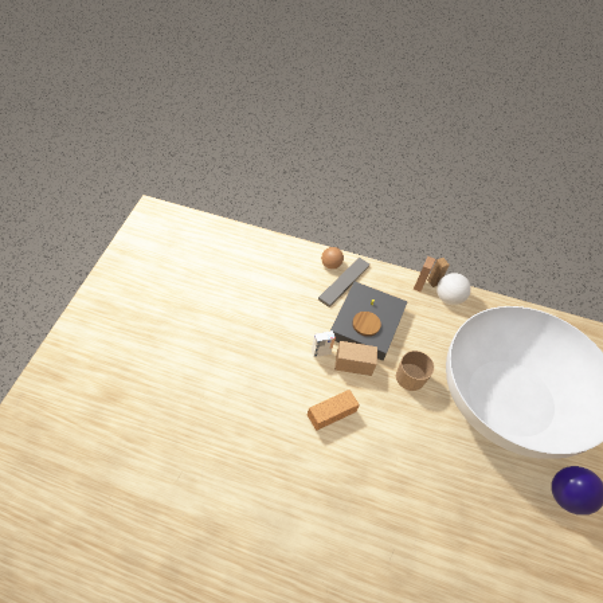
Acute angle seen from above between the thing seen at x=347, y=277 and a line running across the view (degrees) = 52
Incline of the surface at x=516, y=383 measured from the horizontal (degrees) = 0
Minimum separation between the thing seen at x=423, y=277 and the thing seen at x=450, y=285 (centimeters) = 2
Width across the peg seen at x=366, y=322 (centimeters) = 5
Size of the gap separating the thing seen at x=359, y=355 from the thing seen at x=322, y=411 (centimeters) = 5
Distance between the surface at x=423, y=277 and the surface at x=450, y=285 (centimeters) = 5
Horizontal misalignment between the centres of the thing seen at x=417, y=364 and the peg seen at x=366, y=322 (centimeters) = 11
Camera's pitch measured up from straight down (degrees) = 37
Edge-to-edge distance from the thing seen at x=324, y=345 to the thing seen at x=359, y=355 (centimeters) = 1
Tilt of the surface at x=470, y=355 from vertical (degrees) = 54
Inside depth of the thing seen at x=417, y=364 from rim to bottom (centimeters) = 4
